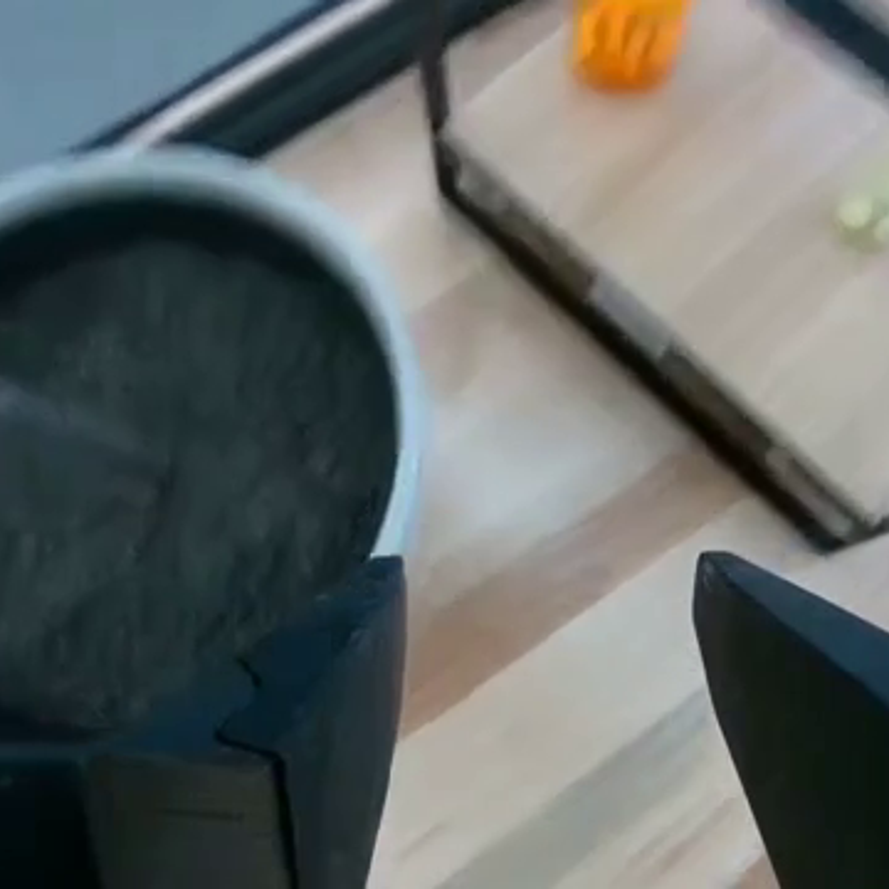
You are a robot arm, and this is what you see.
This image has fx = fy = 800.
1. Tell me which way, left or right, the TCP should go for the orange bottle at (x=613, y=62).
right
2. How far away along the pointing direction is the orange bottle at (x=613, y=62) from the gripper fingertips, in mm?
about 209 millimeters
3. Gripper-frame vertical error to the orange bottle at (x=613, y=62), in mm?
88 millimeters up
